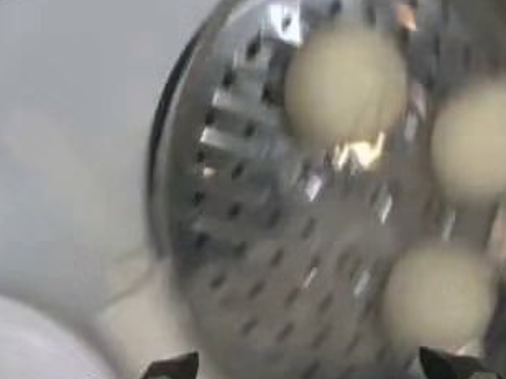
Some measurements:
(1) What's the length of the vector from the tray @ (x=253, y=237) to the baozi @ (x=344, y=84)? Tell me briefly.
Solution: Somewhere around 106 mm.
(2) How wide does the baozi measure? Tell me briefly.
Solution: Maybe 74 mm.
(3) Can you tell how far the baozi is from the camera? Tell me briefly.
Solution: 311 mm.
